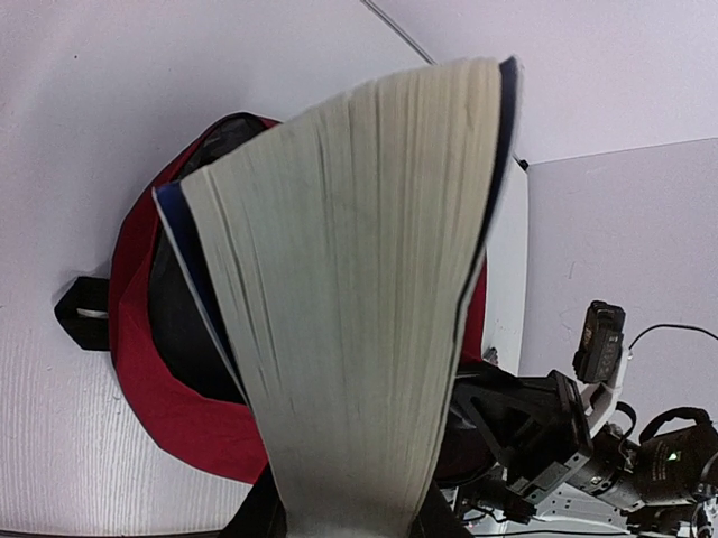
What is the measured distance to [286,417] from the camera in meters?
0.061

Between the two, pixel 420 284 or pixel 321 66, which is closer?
pixel 420 284

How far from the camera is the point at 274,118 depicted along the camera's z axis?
377 mm

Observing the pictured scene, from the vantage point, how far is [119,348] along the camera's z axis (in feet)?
0.715

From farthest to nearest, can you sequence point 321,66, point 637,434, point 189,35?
point 637,434
point 321,66
point 189,35

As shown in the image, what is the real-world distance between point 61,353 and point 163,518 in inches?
6.79

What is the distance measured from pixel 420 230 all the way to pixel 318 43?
46.7cm

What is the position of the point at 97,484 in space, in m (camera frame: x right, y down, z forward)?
(-0.206, 0.182, 0.227)

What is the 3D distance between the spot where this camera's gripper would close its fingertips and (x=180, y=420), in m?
0.223

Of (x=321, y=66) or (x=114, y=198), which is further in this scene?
(x=321, y=66)

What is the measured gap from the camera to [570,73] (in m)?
0.599

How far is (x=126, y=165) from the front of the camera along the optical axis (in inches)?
10.60

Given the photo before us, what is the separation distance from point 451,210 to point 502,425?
262 millimetres

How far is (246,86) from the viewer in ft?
1.158

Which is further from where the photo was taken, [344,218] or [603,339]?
[603,339]

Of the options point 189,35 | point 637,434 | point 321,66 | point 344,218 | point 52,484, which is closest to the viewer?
point 344,218

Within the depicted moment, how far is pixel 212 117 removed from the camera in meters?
0.327

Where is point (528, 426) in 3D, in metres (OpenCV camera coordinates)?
(0.129, 0.118, 0.236)

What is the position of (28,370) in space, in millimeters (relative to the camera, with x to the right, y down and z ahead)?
(-236, 80, 205)

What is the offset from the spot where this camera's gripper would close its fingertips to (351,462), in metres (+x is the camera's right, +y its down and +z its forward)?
(0.000, -0.016, -0.032)

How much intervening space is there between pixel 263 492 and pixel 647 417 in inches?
34.77

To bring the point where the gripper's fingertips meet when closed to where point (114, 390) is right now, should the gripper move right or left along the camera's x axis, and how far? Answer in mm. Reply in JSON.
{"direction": "left", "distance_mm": 186}

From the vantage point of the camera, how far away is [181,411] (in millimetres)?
249

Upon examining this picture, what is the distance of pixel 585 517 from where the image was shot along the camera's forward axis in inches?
17.13

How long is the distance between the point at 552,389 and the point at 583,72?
2.124ft

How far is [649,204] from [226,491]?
0.986 m

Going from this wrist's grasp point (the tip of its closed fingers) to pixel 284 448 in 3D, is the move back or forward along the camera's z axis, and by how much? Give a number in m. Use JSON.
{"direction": "back", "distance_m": 0.031}
